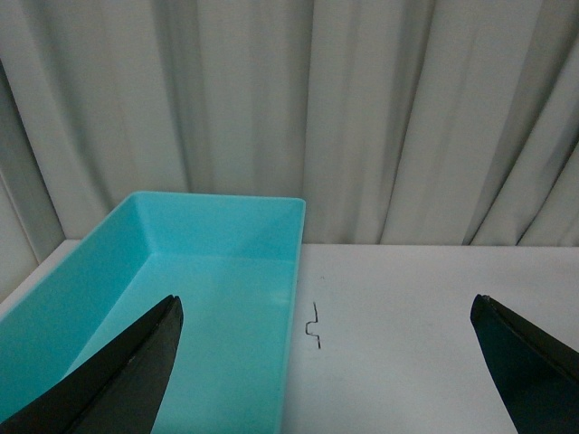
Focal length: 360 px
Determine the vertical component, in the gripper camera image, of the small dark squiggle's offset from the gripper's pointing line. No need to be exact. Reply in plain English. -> Seen from the wrist camera, the small dark squiggle sits off the gripper axis vertically, at 26 centimetres down.
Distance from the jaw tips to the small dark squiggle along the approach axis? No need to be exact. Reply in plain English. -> Measured along the approach axis, the fingertips are short of the small dark squiggle by 24 centimetres.
